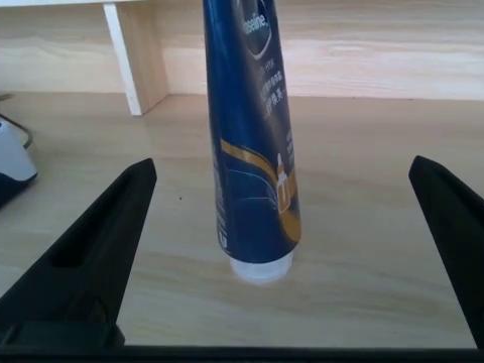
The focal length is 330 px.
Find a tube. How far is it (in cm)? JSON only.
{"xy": [254, 150], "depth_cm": 15.3}
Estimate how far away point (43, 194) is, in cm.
31.4
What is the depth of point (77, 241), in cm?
8.0
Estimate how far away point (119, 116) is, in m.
0.47
